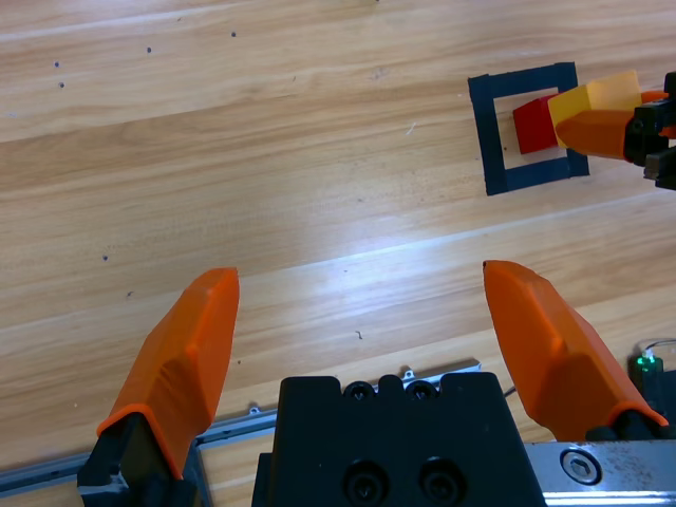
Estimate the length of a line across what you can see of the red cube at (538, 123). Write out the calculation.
True span: about 3.9 cm
Opposite edges: (534, 101), (543, 149)
Apparent span = sqrt((543 - 534)^2 + (149 - 101)^2) = 49 px
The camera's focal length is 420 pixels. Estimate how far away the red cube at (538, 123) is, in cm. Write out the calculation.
Distance from the camera = focal length * true span / apparent span = 420 * 3.9 / 49 = 33.4 cm
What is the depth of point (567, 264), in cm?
38.0
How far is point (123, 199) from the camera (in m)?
0.33
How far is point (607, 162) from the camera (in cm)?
37.8
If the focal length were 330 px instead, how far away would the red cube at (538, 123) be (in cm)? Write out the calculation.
Distance from the camera = focal length * true span / apparent span = 330 * 3.9 / 49 = 26.3 cm
